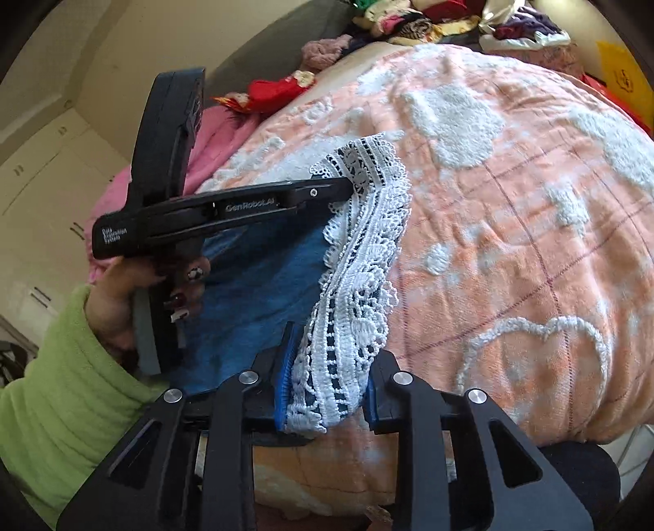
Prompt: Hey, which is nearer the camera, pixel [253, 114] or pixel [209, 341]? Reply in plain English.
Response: Pixel [209, 341] is closest.

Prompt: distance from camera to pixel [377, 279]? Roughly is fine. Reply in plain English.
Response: It's 0.11 m away.

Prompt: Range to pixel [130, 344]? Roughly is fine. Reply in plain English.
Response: Close to 0.15 m.

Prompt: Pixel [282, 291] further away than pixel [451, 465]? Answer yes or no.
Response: Yes.

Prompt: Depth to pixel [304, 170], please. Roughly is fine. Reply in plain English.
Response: Somewhere near 0.31 m.

